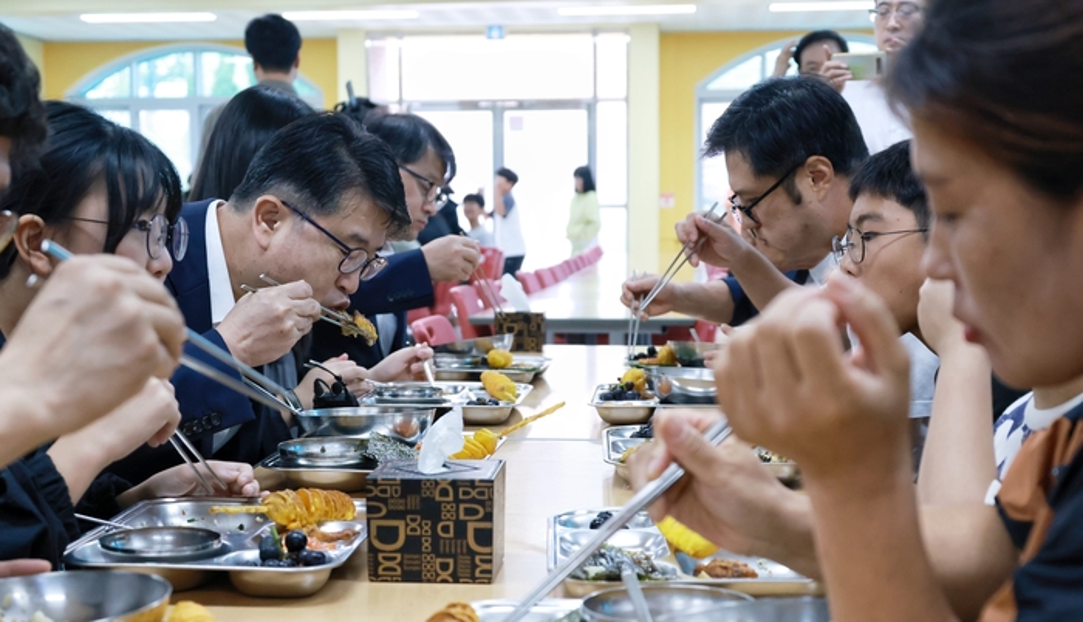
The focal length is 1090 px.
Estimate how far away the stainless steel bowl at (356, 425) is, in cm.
229.1
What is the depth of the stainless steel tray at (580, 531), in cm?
155.8
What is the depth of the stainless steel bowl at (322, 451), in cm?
206.1
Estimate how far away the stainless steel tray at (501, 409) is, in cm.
264.6
